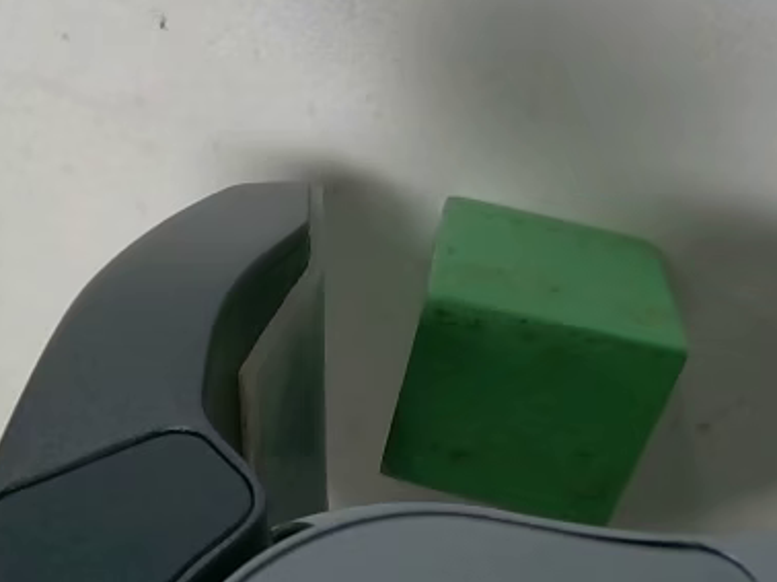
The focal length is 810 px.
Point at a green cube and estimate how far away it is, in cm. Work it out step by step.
Location: (535, 358)
Edges: (416, 336), (668, 396)
Span in the image = sqrt((668 - 416)**2 + (396 - 336)**2) = 259 px
Real span ~ 3.8 cm
Depth = focal length * real span / span in the image = 810 * 3.8 / 259 = 11.9 cm
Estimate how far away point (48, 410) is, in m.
0.08
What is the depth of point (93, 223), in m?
0.18
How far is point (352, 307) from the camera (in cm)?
17.3
